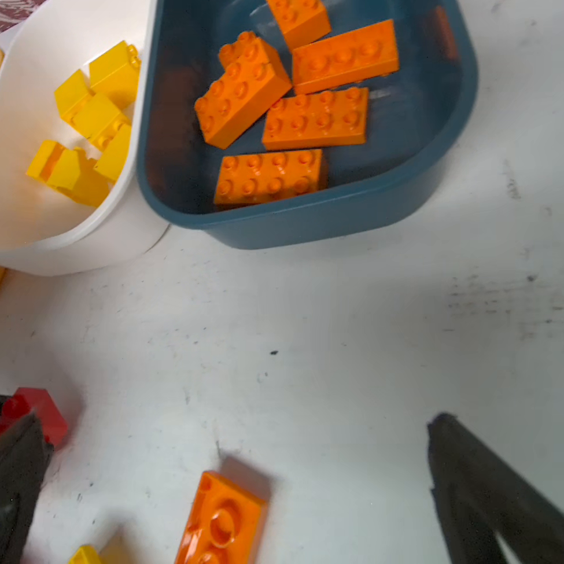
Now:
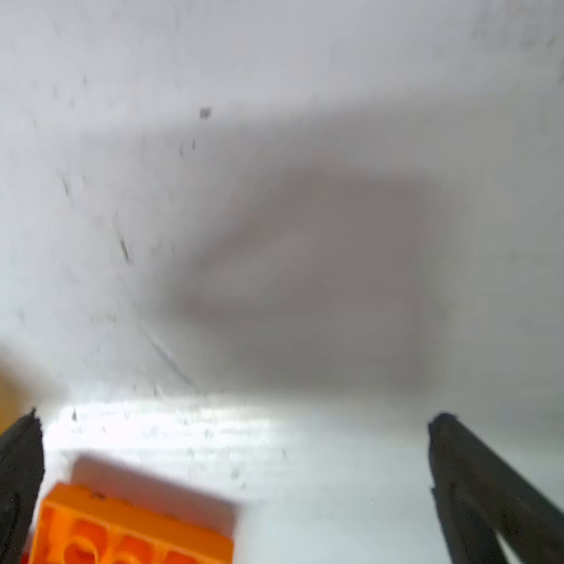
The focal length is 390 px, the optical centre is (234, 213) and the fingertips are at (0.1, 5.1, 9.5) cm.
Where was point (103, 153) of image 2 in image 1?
[212, 377]
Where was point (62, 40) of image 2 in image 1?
[195, 304]
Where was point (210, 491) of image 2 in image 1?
out of view
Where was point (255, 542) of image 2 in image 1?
out of view
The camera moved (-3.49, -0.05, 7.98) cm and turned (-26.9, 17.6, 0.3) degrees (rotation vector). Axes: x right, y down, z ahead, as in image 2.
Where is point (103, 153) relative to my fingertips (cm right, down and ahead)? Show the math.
Match in image 1: (212, 377)
Lens distortion: small, but non-square pixels can throw off triangulation
Depth ≈ 13.7 cm
Right of the camera = (x - centre x) * depth / focal length = (103 - 234) * 13.7 / 390 = -4.6 cm
Down from the camera = (y - centre y) * depth / focal length = (153 - 213) * 13.7 / 390 = -2.1 cm
From the fingertips = (right, down, depth) - fingertips = (-4.6, -2.1, 13.7) - (0.1, 5.1, 9.5) = (-4.7, -7.2, 4.2) cm
Between the fingers? no
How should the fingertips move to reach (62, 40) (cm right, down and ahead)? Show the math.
Match in image 1: (195, 304)
Lens distortion: small, but non-square pixels can throw off triangulation
Depth ≈ 13.8 cm
Right of the camera ≈ -6.1 cm
Down from the camera ≈ -5.7 cm
From the fingertips = (right, down, depth) - fingertips = (-6.1, -5.7, 13.8) - (0.1, 5.1, 9.5) = (-6.2, -10.8, 4.3) cm
Between the fingers? no
